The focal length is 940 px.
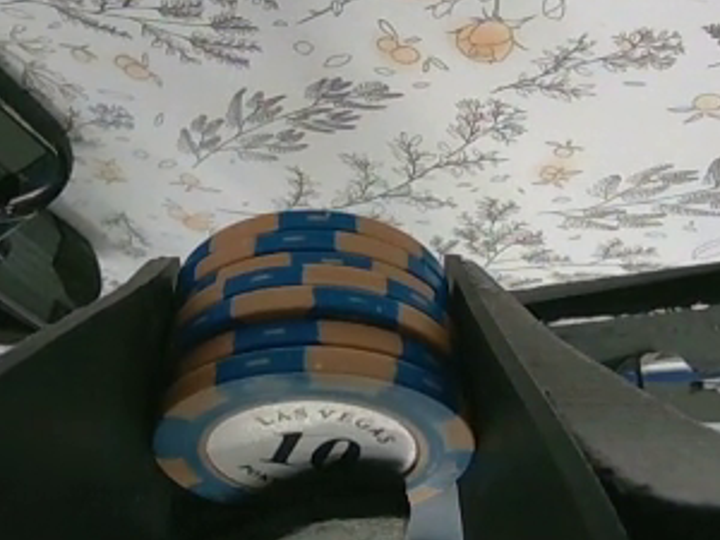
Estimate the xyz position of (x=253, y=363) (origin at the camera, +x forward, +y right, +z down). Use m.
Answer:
(0.110, -0.012, 0.011)

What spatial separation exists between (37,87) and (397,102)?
0.142 m

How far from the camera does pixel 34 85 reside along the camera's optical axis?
0.346 m

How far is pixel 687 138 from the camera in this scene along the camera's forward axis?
28.4cm

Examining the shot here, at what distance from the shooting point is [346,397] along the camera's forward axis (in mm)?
110

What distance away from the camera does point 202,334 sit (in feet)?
0.393

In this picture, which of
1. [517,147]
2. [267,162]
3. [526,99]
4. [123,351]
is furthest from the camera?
[267,162]

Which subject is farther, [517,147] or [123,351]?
[517,147]

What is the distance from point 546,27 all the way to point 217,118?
133mm

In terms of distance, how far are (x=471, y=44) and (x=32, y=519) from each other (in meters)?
0.209

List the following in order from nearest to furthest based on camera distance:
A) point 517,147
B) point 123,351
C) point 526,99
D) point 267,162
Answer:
point 123,351
point 526,99
point 517,147
point 267,162

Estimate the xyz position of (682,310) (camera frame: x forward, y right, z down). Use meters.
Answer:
(0.384, 0.129, 0.016)

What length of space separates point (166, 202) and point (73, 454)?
0.325 meters

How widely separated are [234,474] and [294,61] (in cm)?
19.3

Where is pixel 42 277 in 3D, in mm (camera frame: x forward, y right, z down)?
(435, -148, 3)

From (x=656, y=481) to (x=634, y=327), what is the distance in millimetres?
355

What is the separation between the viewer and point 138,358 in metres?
0.116

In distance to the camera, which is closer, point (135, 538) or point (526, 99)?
point (135, 538)

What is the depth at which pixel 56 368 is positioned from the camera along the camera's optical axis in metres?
0.093

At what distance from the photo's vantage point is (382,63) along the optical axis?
285mm

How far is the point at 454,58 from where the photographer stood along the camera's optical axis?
0.274m

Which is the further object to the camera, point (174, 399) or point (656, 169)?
point (656, 169)

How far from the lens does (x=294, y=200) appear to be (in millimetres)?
381
